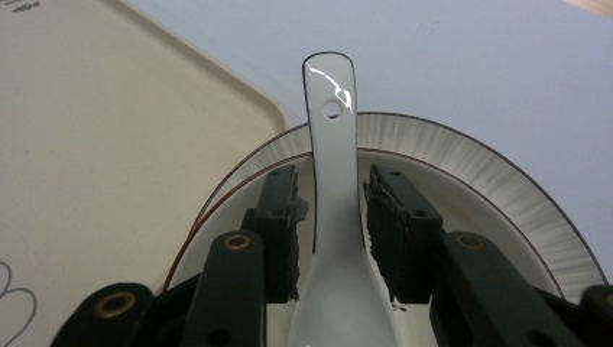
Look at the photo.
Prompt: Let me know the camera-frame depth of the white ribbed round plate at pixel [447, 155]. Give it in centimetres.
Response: 17.1 centimetres.

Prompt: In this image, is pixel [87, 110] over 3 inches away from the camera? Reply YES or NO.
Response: YES.

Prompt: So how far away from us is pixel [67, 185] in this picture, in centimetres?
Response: 18.1 centimetres.

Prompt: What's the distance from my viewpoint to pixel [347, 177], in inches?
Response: 3.6 inches.

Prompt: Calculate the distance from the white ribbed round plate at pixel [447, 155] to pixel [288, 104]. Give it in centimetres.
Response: 10.5 centimetres.

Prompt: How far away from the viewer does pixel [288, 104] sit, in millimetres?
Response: 212 millimetres.

